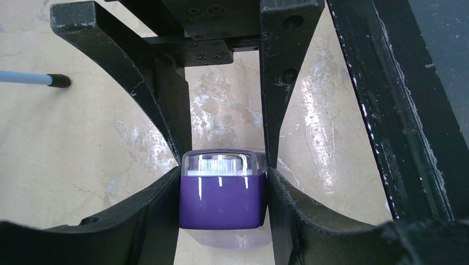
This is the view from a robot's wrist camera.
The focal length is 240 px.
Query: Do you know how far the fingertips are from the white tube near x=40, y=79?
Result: about 12.4 in
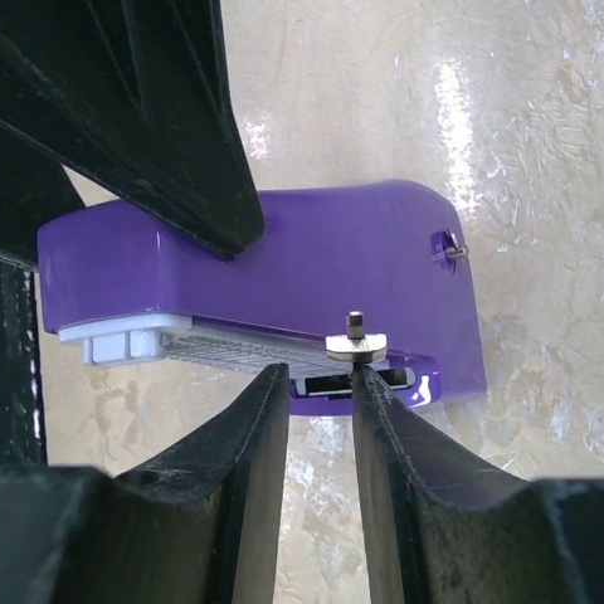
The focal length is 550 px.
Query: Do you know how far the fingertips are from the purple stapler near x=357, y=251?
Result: about 1.9 in
